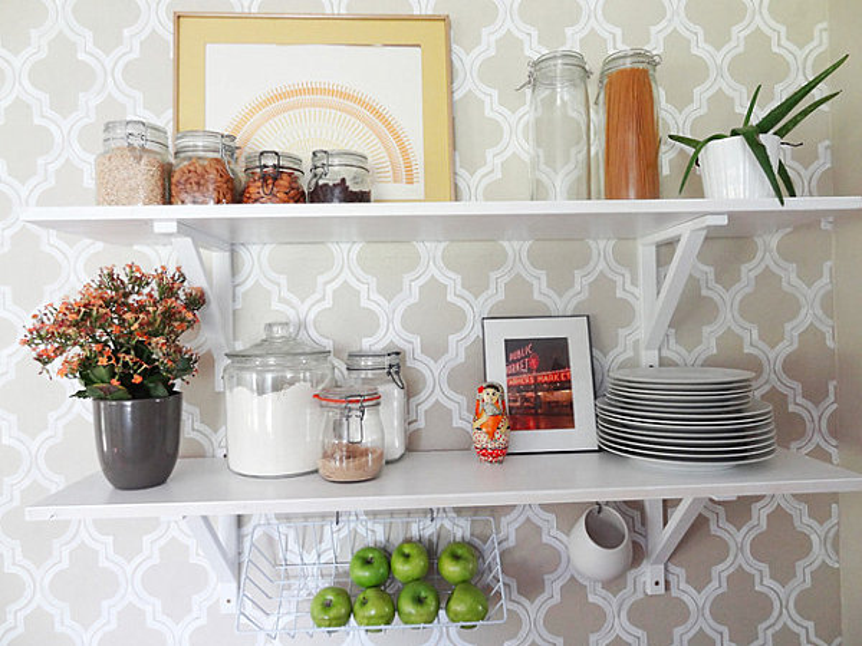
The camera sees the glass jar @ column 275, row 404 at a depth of 137.8 centimetres.
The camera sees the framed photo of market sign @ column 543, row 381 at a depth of 156.0 centimetres.
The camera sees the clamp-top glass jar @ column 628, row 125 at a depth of 139.4 centimetres.
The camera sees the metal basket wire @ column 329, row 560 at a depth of 157.2 centimetres.
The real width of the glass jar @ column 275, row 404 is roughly 16.4 centimetres.
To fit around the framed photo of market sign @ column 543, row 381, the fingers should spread 17.2 centimetres.
